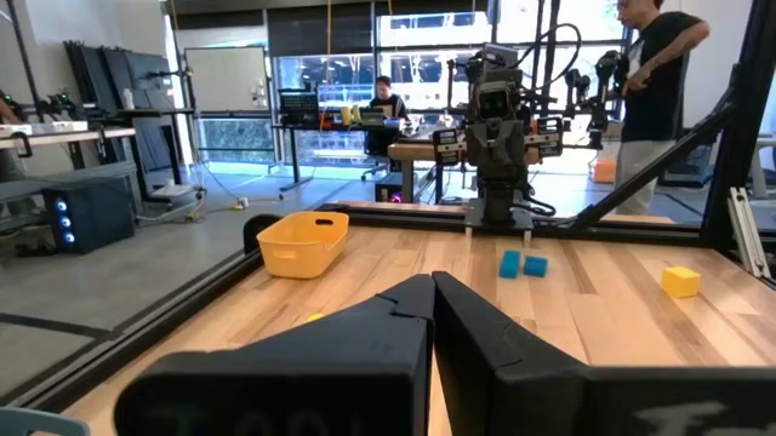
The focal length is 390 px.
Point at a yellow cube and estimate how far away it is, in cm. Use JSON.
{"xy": [680, 284], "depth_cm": 50.0}
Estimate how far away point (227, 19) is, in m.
4.86
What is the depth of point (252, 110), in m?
4.99
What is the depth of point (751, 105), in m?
0.59
